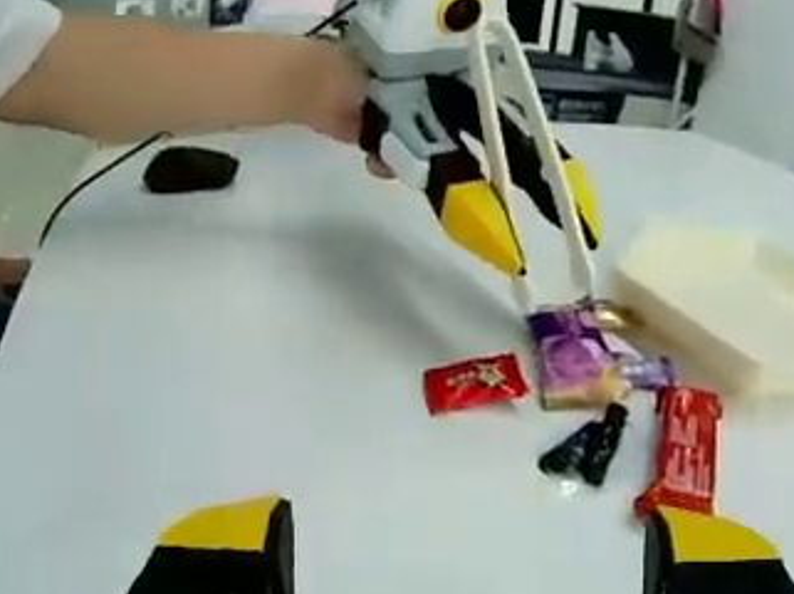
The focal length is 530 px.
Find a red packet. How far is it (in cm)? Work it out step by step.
Location: (486, 379)
Endpoints: (427, 392), (519, 374)
Span in pixels = sqrt((519 - 427)^2 + (392 - 374)^2) = 94 px
Real span: about 4.3 cm
Distance from the camera = focal length * real span / span in pixels = 530 * 4.3 / 94 = 24.2 cm
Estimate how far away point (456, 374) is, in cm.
24.0
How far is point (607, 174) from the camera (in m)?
0.626
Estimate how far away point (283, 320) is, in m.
0.278
